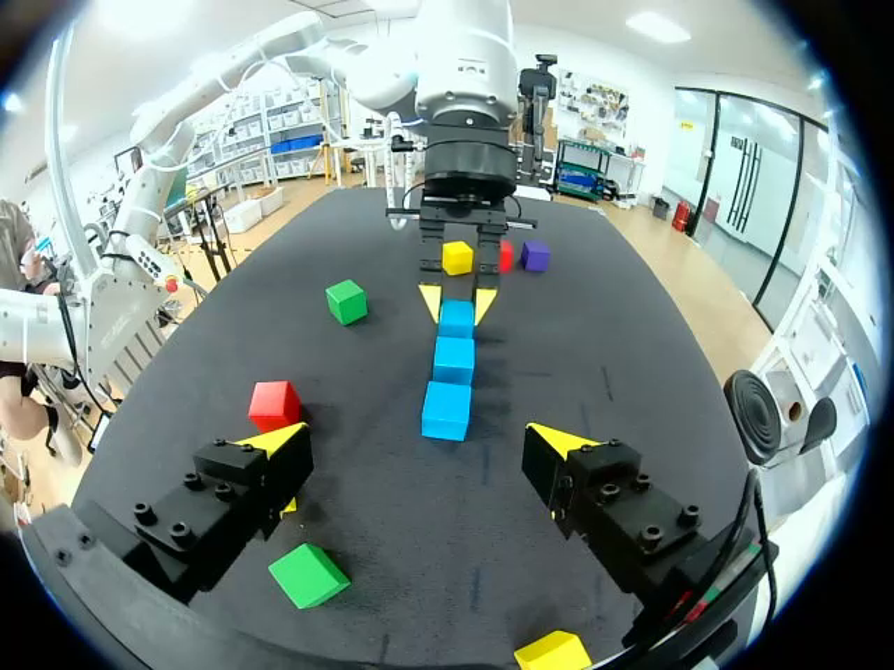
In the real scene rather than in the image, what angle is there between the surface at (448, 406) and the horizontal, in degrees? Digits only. 5
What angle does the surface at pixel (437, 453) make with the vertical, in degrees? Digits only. 90
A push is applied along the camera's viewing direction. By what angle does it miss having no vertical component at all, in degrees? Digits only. 43
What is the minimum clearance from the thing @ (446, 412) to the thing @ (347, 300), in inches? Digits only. 5
